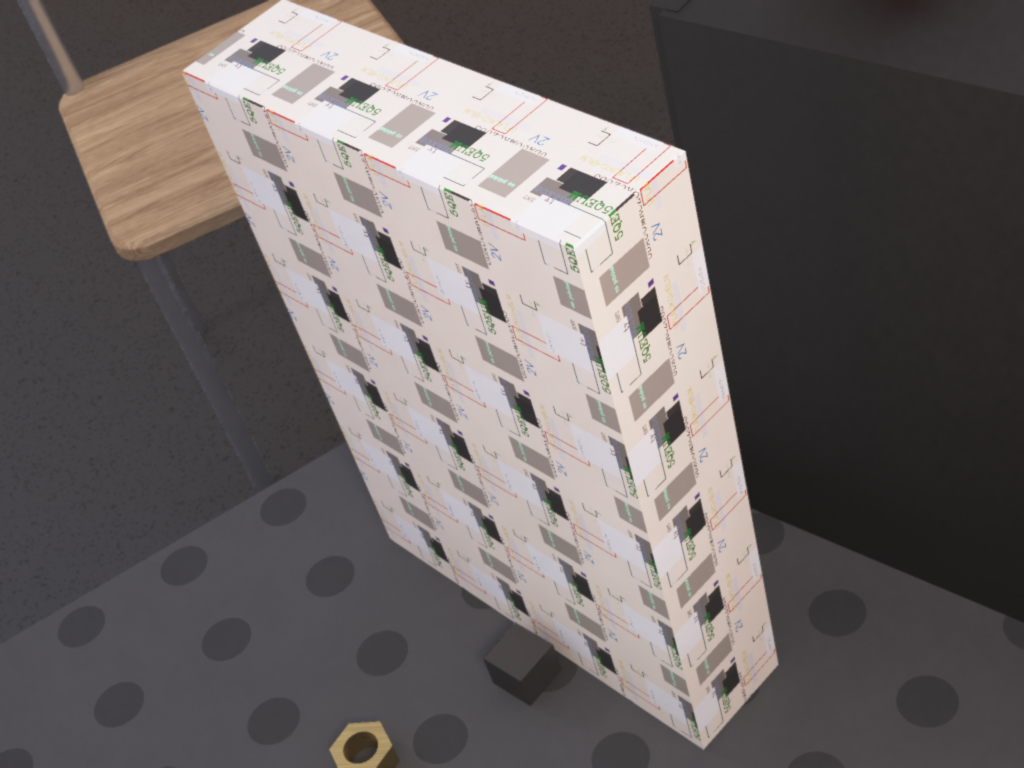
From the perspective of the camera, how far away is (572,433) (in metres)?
0.554

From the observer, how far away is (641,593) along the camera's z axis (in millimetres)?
605

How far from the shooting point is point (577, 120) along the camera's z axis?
512 millimetres

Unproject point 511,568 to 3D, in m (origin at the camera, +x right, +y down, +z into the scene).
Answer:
(0.000, 0.083, 0.693)

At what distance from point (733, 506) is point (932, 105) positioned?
0.577 ft

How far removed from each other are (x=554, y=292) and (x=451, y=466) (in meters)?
0.184

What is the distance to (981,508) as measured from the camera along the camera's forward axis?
0.641 metres

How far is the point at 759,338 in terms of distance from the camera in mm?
656

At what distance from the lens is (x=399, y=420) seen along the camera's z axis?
671 millimetres

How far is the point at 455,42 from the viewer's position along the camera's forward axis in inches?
111.42

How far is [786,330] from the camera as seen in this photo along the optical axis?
2.103ft

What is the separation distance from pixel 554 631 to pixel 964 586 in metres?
0.184

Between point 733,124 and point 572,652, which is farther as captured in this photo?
point 572,652

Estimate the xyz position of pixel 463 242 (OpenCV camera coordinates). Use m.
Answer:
(-0.016, -0.047, 0.517)

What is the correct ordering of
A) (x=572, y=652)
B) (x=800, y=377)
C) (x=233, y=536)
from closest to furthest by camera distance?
(x=800, y=377)
(x=572, y=652)
(x=233, y=536)

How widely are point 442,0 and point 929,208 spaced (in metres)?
2.507

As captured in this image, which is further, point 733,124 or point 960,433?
point 960,433
